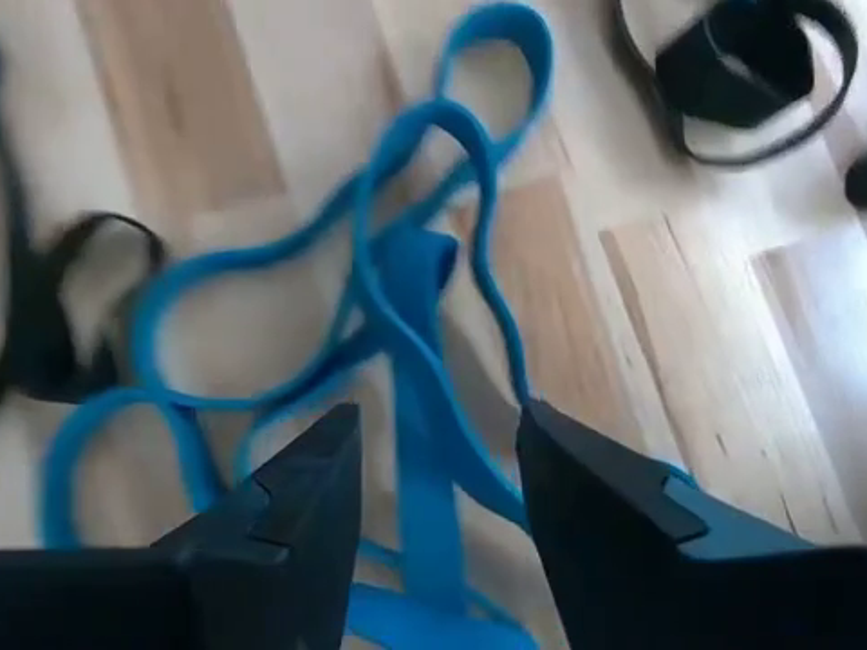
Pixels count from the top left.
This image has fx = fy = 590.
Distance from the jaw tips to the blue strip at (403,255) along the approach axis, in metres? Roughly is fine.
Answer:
0.05 metres
